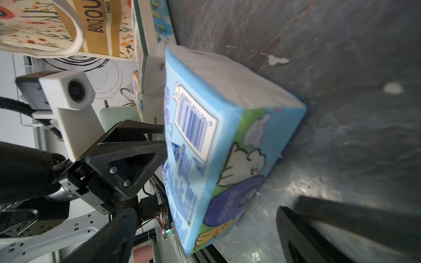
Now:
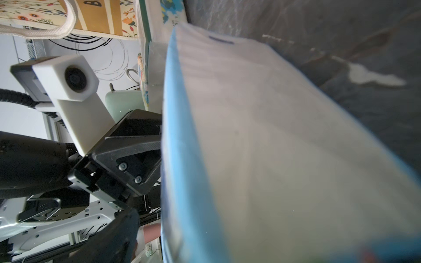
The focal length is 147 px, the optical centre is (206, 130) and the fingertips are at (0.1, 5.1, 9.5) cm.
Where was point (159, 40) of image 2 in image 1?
[155, 55]
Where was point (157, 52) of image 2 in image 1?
[152, 64]
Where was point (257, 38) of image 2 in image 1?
[223, 49]
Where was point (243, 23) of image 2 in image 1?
[214, 39]
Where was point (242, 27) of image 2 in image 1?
[214, 42]
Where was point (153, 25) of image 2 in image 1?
[149, 44]
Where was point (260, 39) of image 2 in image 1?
[225, 48]
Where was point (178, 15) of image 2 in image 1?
[169, 38]
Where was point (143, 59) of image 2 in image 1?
[140, 72]
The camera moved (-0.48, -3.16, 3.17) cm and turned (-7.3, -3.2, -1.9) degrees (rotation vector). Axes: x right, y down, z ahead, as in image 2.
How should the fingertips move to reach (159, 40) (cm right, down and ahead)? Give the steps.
In image 1: (155, 55)
Lens distortion: small, but non-square pixels can throw off triangulation
Depth by eye ≈ 16.4 cm
Right of the camera ≈ -5.1 cm
Down from the camera ≈ -9.4 cm
From the fingertips = (right, down, depth) - fingertips = (-5.1, -9.4, 16.4) - (0.1, 5.1, 9.5) = (-5.2, -14.5, 6.9) cm
Would closing now pinch that exact spot? no
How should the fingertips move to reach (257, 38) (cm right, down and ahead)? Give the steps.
In image 1: (223, 49)
Lens distortion: small
Without the rotation = (223, 49) rotated by (7.3, 3.2, 1.9) degrees = (236, 23)
Parallax in x = 236 - 257 = -21 px
Pixels from centre = 236 - 206 = 30 px
Depth = (focal length * move right - pixels from centre * move ahead) / parallax = (147 * (-0.48) - 30 * 3.17) / (-21) = (-70.56 - 95.1) / (-21) = -165.66 / (-21) = 7.9 cm
Right of the camera ≈ 2.8 cm
Down from the camera ≈ -4.6 cm
From the fingertips = (right, down, depth) - fingertips = (2.8, -4.6, 7.9) - (0.1, 5.1, 9.5) = (2.7, -9.7, -1.6) cm
Would closing now pinch that exact spot? no
